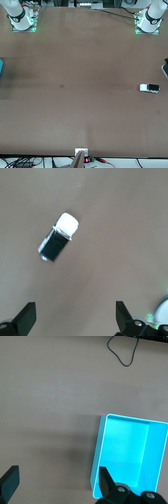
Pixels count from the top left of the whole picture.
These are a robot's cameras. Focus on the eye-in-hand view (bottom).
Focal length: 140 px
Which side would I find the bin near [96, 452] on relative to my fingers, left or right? Right
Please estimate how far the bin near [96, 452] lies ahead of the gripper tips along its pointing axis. 0.370 metres
